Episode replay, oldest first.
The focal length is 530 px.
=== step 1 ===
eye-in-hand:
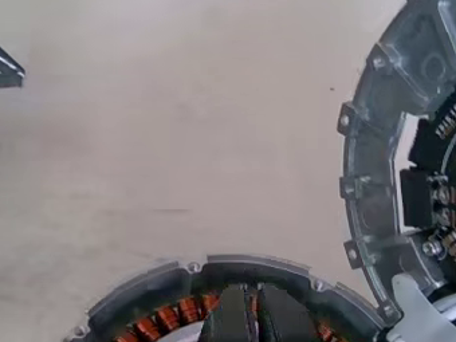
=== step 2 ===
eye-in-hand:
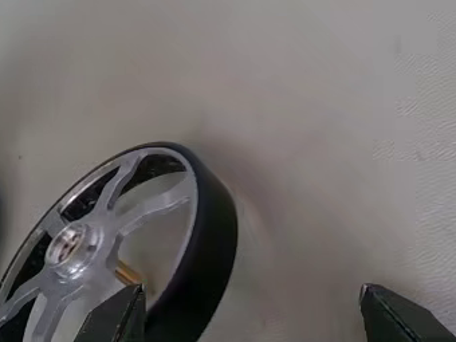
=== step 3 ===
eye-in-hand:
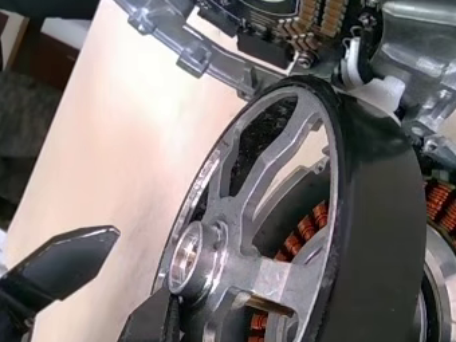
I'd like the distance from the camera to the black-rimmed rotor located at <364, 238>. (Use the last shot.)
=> 2.5 inches.
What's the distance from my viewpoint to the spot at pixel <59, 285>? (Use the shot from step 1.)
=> Maybe 6.2 inches.
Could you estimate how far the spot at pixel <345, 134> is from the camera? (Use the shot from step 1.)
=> I'd say 4.7 inches.
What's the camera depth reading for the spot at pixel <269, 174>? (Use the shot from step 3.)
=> About 4.0 inches from the camera.
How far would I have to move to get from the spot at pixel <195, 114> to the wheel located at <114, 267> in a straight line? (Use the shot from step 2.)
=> Just about 2.2 inches.
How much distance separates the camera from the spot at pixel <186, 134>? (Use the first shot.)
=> Roughly 8.2 inches from the viewpoint.
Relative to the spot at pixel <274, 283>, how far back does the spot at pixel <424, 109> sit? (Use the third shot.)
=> The spot at pixel <424, 109> sits 0.8 inches further back.
